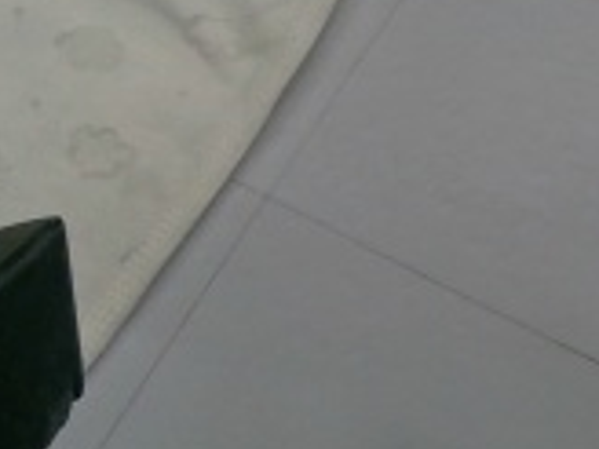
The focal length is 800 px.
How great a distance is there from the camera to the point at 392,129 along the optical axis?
0.197 metres

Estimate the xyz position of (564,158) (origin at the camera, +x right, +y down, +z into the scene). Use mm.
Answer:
(65, -16, 188)

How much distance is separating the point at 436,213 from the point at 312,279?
33 millimetres

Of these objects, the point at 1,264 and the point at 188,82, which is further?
the point at 188,82

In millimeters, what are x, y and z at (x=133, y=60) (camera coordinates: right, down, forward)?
(-42, -43, 211)

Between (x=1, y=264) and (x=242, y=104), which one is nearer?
(x=1, y=264)

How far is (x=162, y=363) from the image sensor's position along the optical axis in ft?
0.593

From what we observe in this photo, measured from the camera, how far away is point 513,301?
17.6cm

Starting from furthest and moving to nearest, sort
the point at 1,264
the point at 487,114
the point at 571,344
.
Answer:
the point at 487,114 > the point at 571,344 > the point at 1,264

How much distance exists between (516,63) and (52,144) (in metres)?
0.119

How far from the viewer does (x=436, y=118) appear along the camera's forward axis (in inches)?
7.75

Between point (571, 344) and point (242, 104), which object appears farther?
point (242, 104)

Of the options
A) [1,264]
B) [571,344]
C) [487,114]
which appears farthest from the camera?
[487,114]

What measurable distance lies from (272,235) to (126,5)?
7.9 cm

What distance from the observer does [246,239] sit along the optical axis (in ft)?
0.624

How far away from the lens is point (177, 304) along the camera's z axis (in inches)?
7.31

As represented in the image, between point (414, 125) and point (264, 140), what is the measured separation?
38 mm

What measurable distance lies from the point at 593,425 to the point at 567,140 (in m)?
0.069

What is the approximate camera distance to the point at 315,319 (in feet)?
0.591

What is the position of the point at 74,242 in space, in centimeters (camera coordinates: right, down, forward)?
(-5.1, 0.4, 19.0)

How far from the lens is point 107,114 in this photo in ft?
0.672

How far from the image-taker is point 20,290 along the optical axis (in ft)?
0.271
